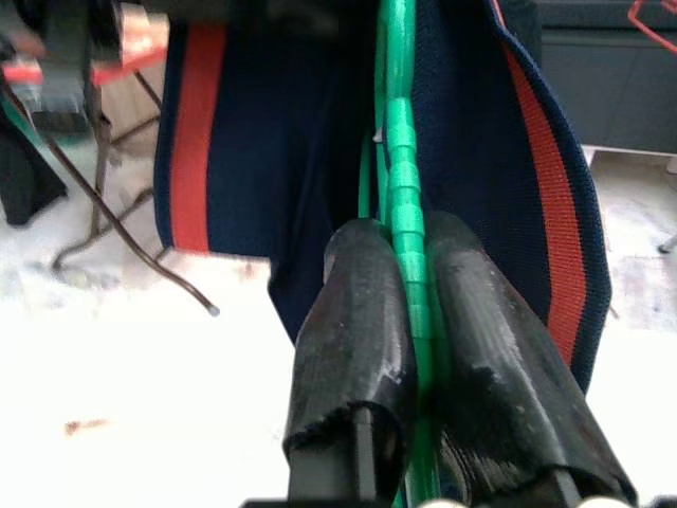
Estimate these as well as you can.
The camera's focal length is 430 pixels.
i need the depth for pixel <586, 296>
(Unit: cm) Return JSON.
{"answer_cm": 9.4}
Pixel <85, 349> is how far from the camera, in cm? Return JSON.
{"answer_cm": 103.3}
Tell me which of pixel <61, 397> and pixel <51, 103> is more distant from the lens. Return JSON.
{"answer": "pixel <61, 397>"}
